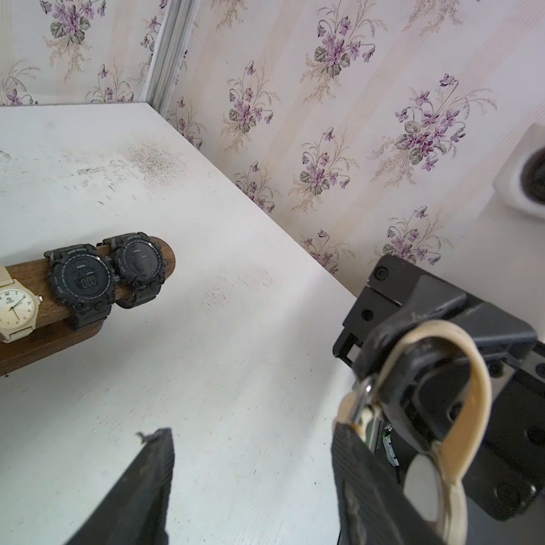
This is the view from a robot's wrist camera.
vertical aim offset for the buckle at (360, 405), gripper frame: 1.5 cm up.
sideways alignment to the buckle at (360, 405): 3.0 cm right.
